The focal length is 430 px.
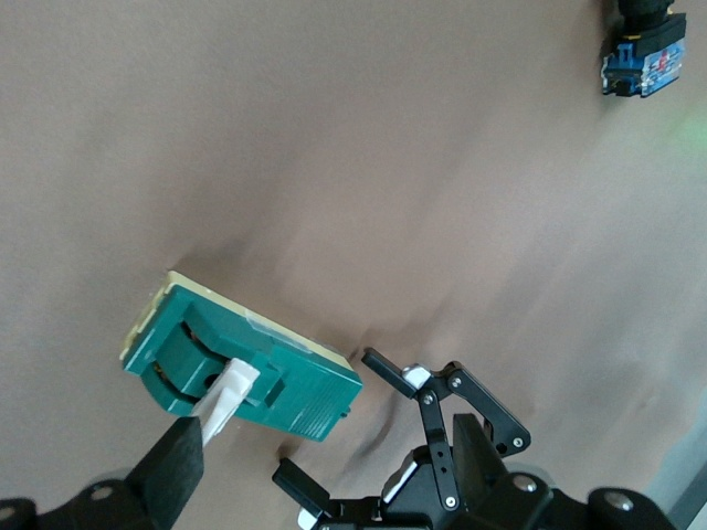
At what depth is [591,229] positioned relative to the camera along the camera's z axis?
33.3cm

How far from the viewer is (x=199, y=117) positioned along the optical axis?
186 millimetres

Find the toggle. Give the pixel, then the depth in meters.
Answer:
(227, 403), 0.165 meters

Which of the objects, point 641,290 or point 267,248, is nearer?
point 267,248

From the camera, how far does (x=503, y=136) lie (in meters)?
0.26

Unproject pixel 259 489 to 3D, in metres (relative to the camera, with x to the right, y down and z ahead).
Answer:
(-0.064, 0.146, 0.278)

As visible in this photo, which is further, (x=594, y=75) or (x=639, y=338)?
(x=639, y=338)

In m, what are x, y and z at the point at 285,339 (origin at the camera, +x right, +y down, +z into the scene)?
(-0.037, 0.038, 0.222)

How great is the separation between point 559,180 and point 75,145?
0.29m

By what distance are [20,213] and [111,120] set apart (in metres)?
0.05

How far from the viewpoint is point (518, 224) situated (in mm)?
296

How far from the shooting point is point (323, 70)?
201mm

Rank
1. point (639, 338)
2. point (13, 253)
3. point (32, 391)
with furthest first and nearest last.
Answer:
point (639, 338), point (32, 391), point (13, 253)

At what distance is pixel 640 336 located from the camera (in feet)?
1.41

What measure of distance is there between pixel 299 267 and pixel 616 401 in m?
0.41

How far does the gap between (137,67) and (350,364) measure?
0.642ft

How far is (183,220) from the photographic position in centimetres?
19.8

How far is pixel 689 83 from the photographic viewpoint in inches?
12.69
